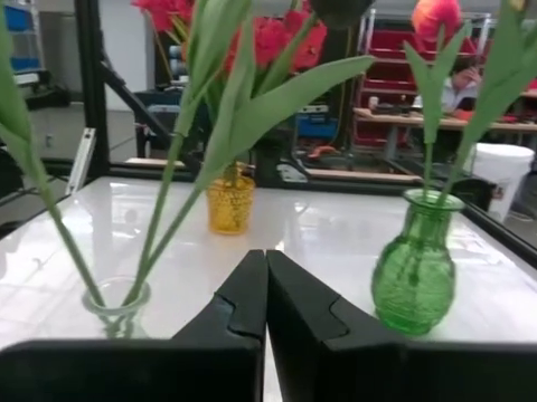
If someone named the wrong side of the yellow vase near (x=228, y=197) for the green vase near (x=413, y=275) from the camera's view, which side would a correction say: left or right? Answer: right
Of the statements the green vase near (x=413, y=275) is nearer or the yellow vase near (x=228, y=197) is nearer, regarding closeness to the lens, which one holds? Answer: the green vase is nearer
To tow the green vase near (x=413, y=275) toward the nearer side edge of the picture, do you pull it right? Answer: yes
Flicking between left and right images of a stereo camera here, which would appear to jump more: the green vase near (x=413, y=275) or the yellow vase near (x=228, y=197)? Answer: the green vase
